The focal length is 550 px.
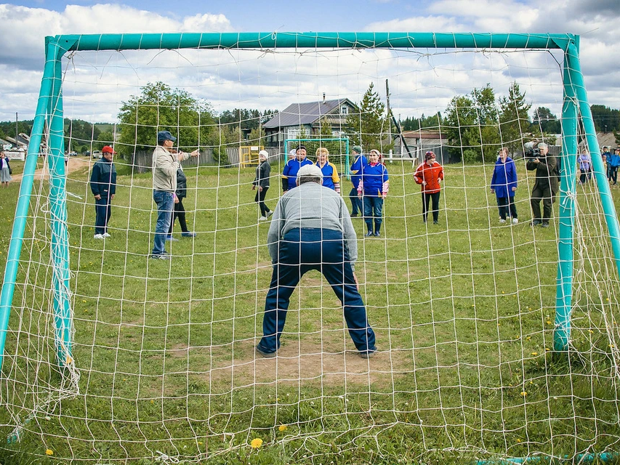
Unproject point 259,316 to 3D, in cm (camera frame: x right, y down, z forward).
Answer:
(-56, 92, 600)

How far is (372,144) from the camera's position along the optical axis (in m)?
15.7

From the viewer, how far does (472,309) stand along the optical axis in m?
6.10

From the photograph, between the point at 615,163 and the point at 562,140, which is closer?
the point at 562,140

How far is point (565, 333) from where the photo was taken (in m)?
4.37

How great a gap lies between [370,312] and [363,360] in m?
1.42

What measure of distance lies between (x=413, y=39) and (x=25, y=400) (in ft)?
12.4

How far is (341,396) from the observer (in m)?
3.91

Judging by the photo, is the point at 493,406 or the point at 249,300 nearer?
the point at 493,406

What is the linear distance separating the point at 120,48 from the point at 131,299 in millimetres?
3497

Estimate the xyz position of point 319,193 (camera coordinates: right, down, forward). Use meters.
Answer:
(0.08, -0.33, 4.57)

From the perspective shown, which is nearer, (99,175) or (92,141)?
(92,141)

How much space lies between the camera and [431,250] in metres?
9.41

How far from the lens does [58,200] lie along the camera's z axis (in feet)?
13.3

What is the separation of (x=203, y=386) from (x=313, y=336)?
138cm

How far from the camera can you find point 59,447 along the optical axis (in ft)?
11.3

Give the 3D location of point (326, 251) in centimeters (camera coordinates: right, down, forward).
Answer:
(14, 16, 444)

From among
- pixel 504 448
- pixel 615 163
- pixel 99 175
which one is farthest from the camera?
pixel 615 163

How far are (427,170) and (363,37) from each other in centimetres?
685

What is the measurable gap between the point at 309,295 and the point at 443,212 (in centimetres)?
715

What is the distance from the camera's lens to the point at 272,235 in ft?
14.9

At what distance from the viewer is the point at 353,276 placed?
4.65 metres

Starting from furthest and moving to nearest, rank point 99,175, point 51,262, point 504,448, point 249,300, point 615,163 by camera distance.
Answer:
1. point 615,163
2. point 99,175
3. point 249,300
4. point 51,262
5. point 504,448
